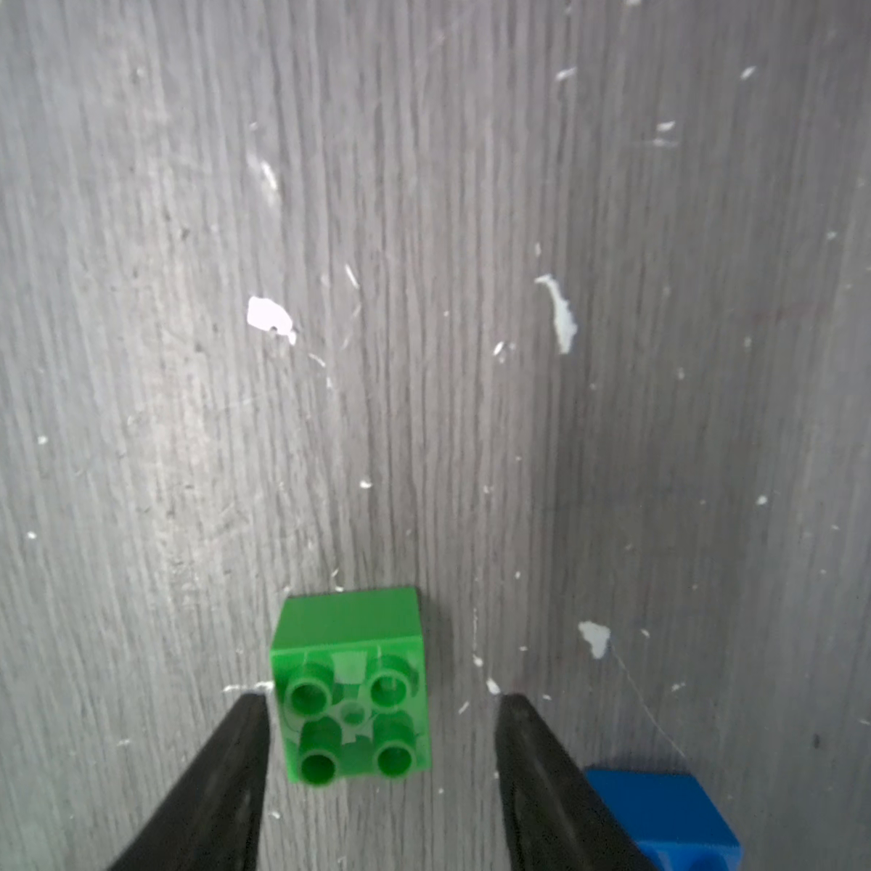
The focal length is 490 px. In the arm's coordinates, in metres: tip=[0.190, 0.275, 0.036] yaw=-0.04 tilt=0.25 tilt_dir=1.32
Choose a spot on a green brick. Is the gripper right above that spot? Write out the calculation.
Green brick: at (353, 694)
Where the gripper would land: (402, 709)
Gap right in the picture ≈ -0.010 m
Gap up in the picture ≈ 0.003 m
Picture right, in the arm's axes = (cos(yaw), sin(yaw)) = (cos(-0.04), sin(-0.04)) = (0.999, -0.040)
Picture up, in the arm's axes = (-sin(yaw), cos(yaw)) = (0.040, 0.999)
Move = gap right × picture right + gap up × picture up = -0.010 × (0.999, -0.040) + 0.003 × (0.040, 0.999) = (-0.010, 0.003) m
New position = tip + move = (0.190, 0.275) + (-0.010, 0.003) = (0.180, 0.278) m
Length of the move = √((-0.010)² + 0.003²) = 0.010 m
Lined up (within 0.02 m)? 0.010 < 0.02, so yes
